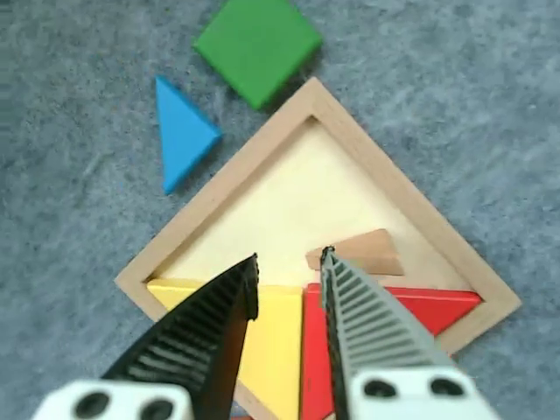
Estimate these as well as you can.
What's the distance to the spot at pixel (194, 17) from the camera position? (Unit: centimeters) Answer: That's 15.6 cm.
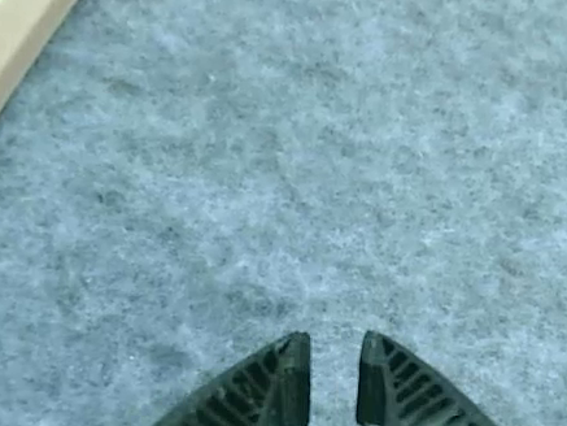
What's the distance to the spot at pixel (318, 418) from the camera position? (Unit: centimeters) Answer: That's 14.0 cm.
